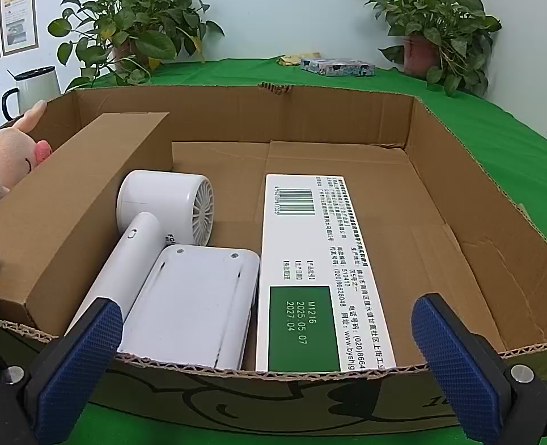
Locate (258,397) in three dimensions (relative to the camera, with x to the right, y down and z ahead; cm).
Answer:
(-0.5, 6.6, 12.0)

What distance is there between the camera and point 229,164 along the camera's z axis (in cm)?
38.1

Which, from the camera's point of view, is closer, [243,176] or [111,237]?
[111,237]

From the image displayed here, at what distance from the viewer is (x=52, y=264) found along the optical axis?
150 mm

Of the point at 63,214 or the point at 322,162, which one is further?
the point at 322,162

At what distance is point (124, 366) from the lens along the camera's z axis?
115mm

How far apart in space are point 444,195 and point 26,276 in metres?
0.34

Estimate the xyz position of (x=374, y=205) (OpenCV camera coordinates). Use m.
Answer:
(0.097, -0.016, 0.323)

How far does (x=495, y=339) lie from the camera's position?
193 millimetres

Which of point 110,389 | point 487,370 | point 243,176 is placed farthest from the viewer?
point 243,176

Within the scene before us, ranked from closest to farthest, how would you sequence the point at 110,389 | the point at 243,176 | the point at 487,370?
the point at 487,370, the point at 110,389, the point at 243,176

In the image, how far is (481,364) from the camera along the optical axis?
68 mm

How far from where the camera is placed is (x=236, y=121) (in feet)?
1.37

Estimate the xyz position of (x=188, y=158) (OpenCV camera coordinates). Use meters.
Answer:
(-0.099, -0.074, 0.393)

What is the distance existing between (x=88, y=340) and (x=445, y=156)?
12.83 inches

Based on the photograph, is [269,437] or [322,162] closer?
[269,437]

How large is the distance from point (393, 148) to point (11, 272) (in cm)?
43.2

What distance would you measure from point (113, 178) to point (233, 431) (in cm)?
17.7

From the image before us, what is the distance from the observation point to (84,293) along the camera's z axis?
18.0cm

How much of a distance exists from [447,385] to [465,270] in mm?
198

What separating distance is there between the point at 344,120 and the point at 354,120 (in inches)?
0.49

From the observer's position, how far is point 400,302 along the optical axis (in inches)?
8.84

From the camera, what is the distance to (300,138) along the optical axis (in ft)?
1.41
